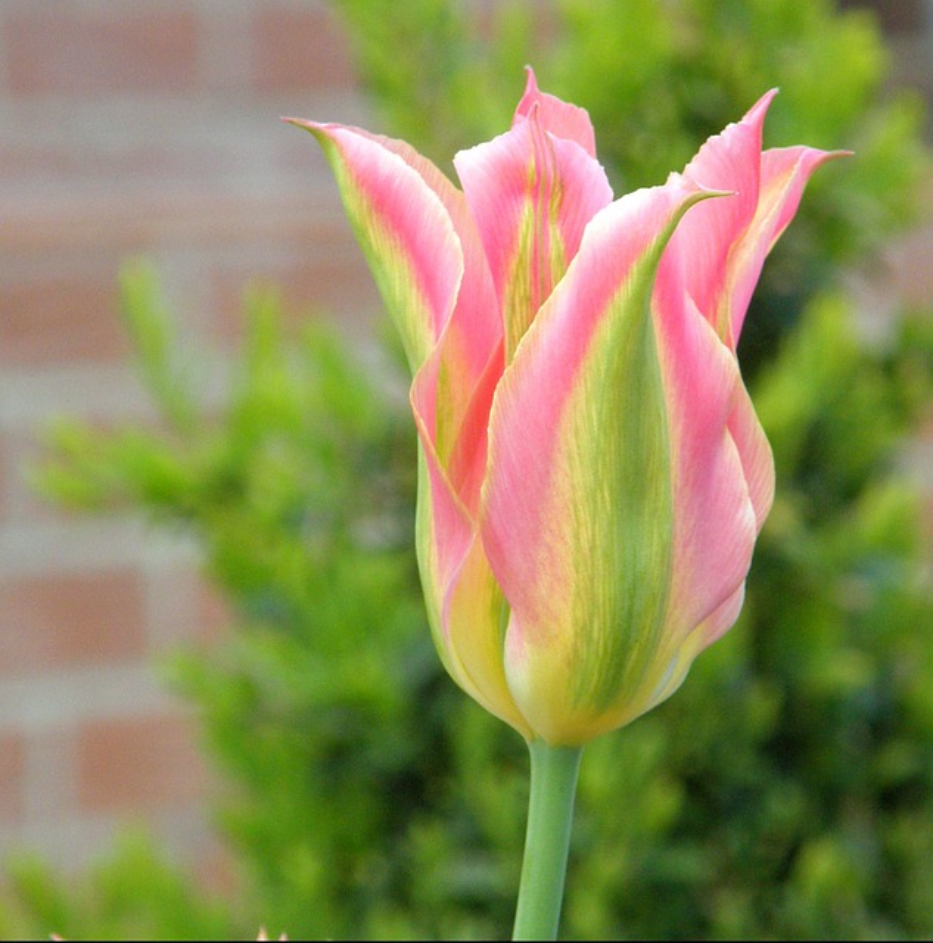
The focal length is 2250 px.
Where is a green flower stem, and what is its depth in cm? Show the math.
Pixel: (546, 840)
Endpoints: (535, 939), (556, 747)
Apparent size = sqrt((556 - 535)^2 + (939 - 747)^2) = 193 px
Physical size ≈ 2.0 cm
Depth = focal length * physical size / apparent size = 2250 * 2.0 / 193 = 23.3 cm
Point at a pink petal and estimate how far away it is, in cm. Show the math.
Pixel: (587, 478)
Endpoints: (560, 738), (613, 204)
Apparent size = sqrt((613 - 560)^2 + (738 - 204)^2) = 537 px
Physical size ≈ 5.4 cm
Depth = focal length * physical size / apparent size = 2250 * 5.4 / 537 = 22.6 cm
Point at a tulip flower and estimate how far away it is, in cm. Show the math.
Pixel: (577, 405)
Endpoints: (529, 69), (571, 794)
Apparent size = sqrt((571 - 529)^2 + (794 - 69)^2) = 726 px
Physical size ≈ 7.4 cm
Depth = focal length * physical size / apparent size = 2250 * 7.4 / 726 = 22.9 cm
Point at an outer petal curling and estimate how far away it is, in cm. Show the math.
Pixel: (397, 233)
Endpoints: (347, 127), (441, 330)
Apparent size = sqrt((441 - 347)^2 + (330 - 127)^2) = 224 px
Physical size ≈ 2.3 cm
Depth = focal length * physical size / apparent size = 2250 * 2.3 / 224 = 23.1 cm
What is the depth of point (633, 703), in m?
0.237
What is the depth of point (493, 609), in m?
0.241
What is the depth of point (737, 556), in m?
0.231
